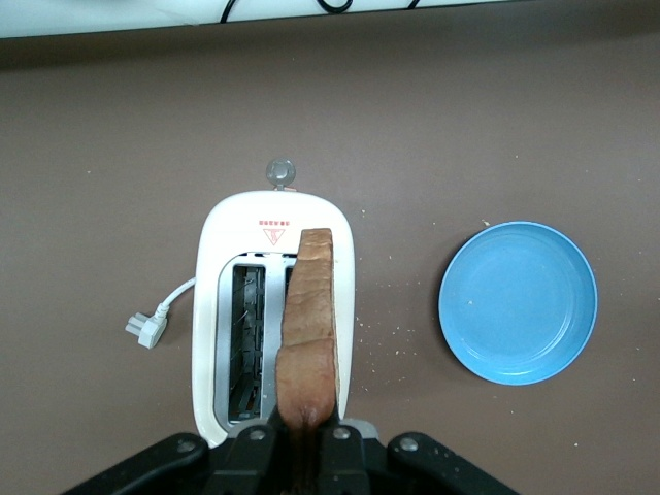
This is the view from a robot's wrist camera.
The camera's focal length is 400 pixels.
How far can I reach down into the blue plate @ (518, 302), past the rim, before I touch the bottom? 0.7 inches.
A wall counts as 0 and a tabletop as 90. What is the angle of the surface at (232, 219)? 81 deg.
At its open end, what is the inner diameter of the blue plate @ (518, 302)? 7.4 inches.
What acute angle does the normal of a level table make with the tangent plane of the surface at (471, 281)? 84 deg.
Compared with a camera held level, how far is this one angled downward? 86 deg.
